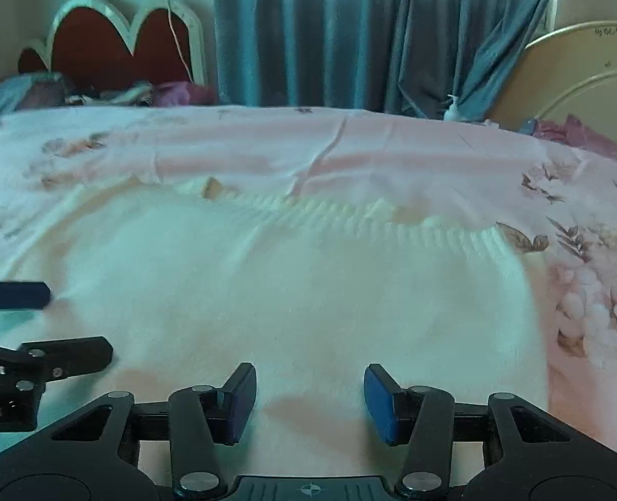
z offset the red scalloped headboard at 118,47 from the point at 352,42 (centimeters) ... 23
